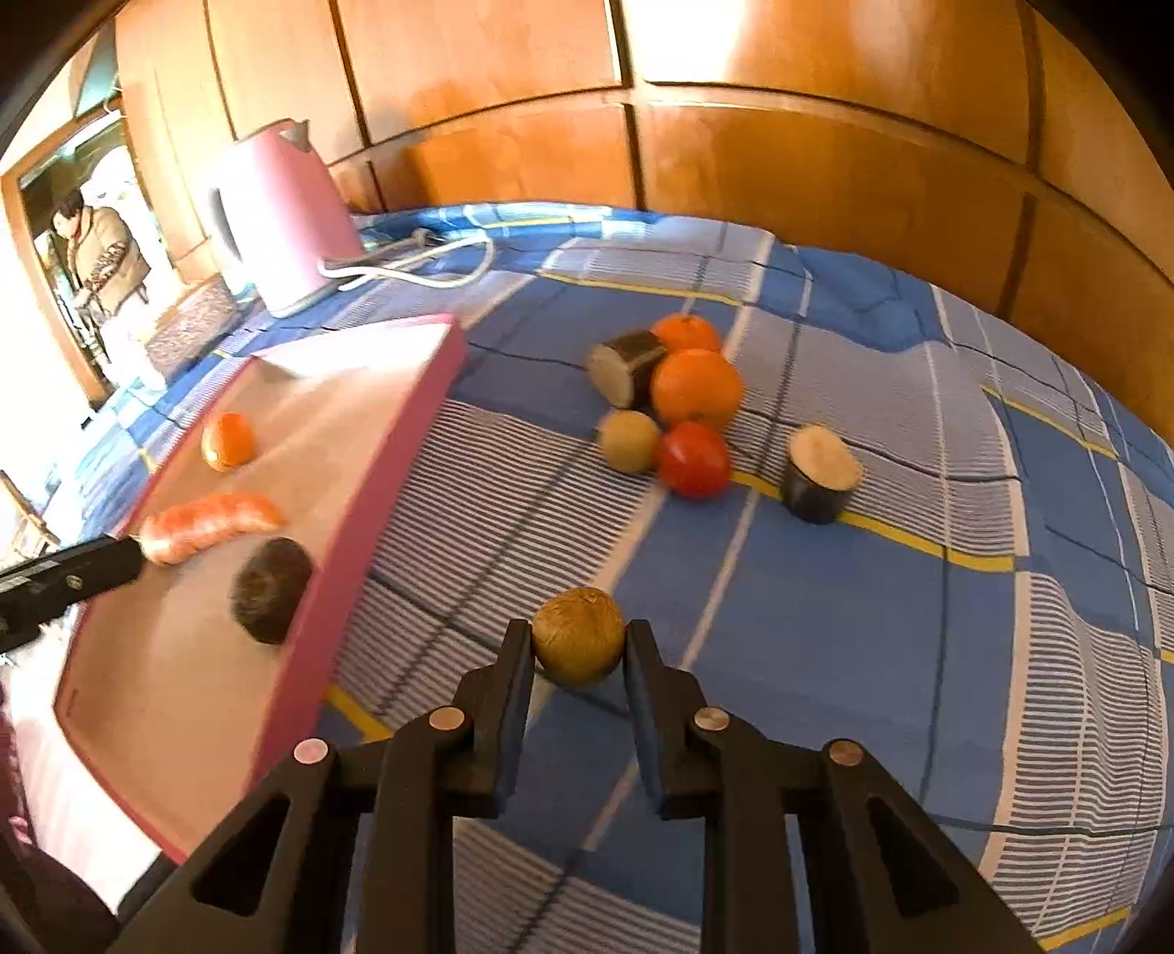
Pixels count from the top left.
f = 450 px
Query: If the red fruit at <693, 459> is ranked as less distant from the camera than the small brown round fruit at <579, 635>, is that ranking wrong or correct?
Result: wrong
Query: Which of the yellow-green fruit at <628, 440> or the small brown round fruit at <579, 635> could the wrist camera touch with a shorter straight move?
Result: the small brown round fruit
